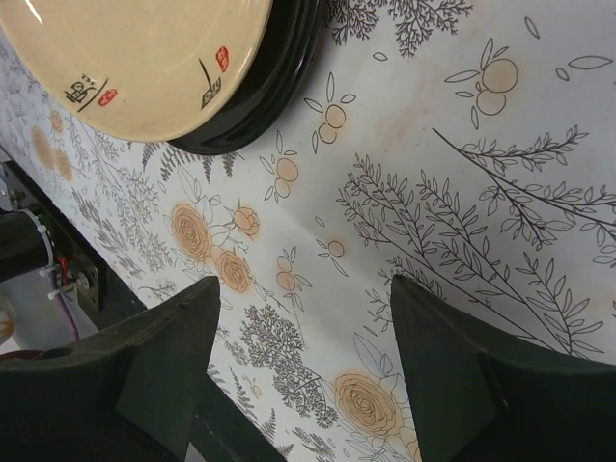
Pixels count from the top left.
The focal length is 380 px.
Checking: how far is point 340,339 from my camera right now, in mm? I'd say 193 mm.
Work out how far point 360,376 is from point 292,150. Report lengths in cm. Estimated: 11.8 cm.
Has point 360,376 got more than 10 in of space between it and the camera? no
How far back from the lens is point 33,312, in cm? Around 58.6 cm.
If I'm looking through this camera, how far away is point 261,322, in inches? It's about 9.0 in away.
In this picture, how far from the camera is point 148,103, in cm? Roughly 16.6 cm from the viewpoint.
